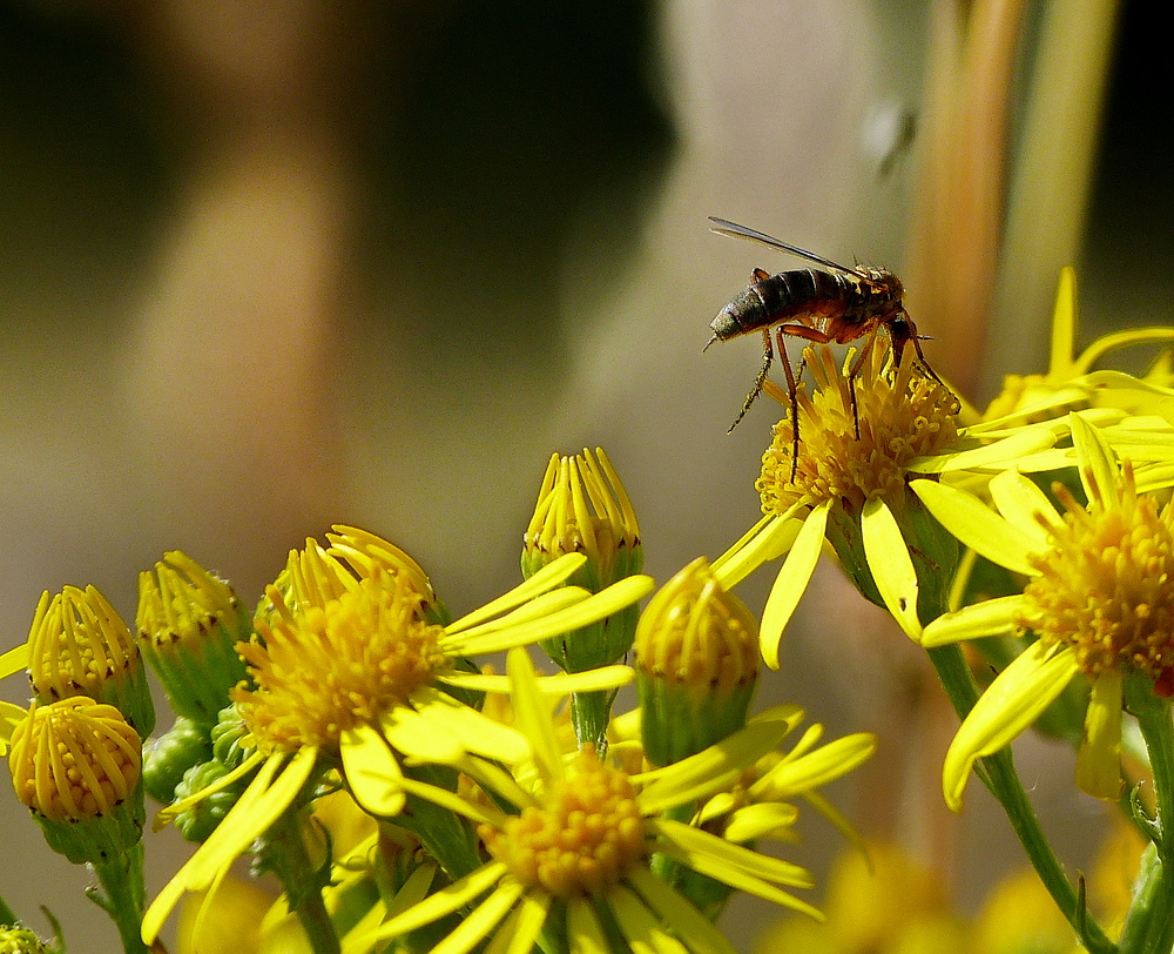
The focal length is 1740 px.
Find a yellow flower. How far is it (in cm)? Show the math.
Pixel: (375, 686)
Edge pixels: (156, 820), (582, 559)
Apparent size = √((582 − 156)² + (820 − 559)²) = 500 px
Real size ≈ 1.9 cm
Distance from the camera = focal length × real size / apparent size = 1740 × 1.9 / 500 = 6.6 cm
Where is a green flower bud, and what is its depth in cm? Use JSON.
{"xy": [694, 665], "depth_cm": 6.5}
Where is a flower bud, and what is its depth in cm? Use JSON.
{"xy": [596, 536], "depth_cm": 7.3}
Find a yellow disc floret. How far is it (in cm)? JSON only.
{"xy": [338, 664], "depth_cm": 6.5}
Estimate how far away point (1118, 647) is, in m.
0.064
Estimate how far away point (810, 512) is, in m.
0.076
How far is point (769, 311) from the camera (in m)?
0.087
